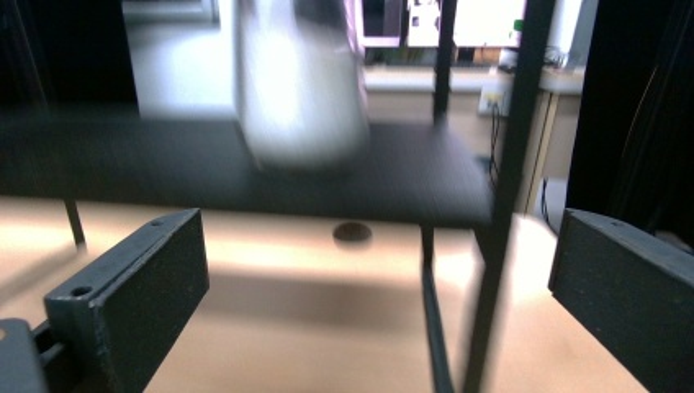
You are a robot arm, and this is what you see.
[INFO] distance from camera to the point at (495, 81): 1.2 metres
